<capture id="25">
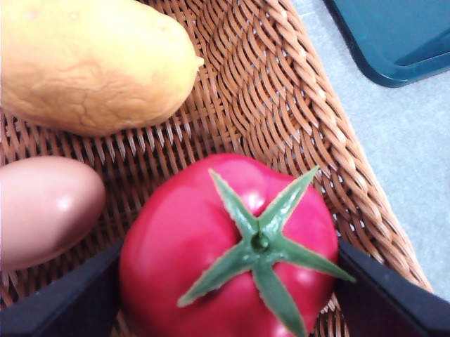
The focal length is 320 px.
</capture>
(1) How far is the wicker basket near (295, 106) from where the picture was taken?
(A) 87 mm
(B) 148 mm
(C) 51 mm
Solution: (B) 148 mm
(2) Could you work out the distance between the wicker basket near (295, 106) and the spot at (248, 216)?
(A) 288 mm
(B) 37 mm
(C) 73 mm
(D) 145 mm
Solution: (C) 73 mm
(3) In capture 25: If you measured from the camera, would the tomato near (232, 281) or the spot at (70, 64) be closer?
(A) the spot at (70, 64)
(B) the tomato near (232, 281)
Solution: (B) the tomato near (232, 281)
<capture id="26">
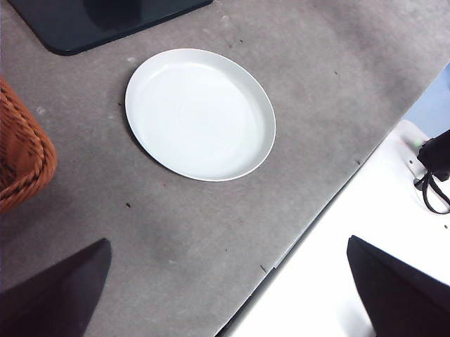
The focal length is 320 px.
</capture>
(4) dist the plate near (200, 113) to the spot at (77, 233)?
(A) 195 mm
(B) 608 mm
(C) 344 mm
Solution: (A) 195 mm
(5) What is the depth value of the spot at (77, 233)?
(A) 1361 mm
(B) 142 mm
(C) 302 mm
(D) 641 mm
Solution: (C) 302 mm
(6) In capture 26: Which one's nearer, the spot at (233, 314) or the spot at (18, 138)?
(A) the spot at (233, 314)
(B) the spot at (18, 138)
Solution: (B) the spot at (18, 138)
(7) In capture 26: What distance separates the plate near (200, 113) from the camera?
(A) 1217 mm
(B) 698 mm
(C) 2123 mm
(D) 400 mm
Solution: (D) 400 mm
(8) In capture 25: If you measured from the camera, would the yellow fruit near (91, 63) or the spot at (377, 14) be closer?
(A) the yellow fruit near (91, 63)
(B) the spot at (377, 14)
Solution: (A) the yellow fruit near (91, 63)
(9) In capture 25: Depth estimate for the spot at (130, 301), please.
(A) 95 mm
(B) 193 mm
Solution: (A) 95 mm
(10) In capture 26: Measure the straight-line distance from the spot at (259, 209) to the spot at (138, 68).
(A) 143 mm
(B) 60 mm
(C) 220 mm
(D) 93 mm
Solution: (C) 220 mm
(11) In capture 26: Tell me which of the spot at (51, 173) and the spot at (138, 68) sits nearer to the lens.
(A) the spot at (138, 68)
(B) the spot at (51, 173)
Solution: (B) the spot at (51, 173)
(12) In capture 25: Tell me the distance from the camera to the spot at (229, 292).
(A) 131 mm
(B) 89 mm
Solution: (B) 89 mm
